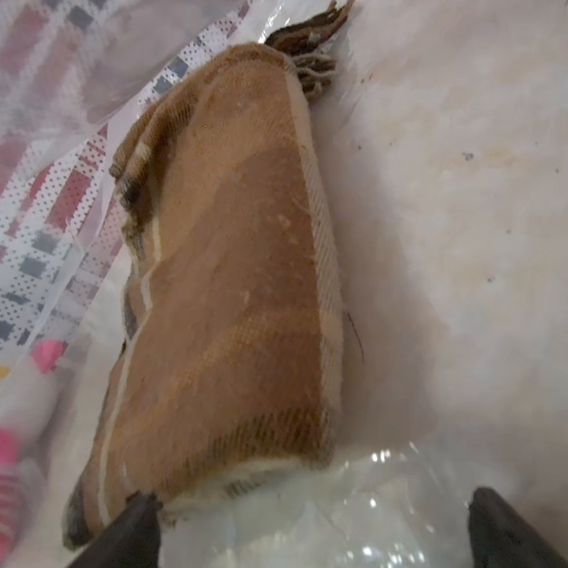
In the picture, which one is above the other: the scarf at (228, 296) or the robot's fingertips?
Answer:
the scarf at (228, 296)
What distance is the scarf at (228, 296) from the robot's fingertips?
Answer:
roughly 3.0 inches
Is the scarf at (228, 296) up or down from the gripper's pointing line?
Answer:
up
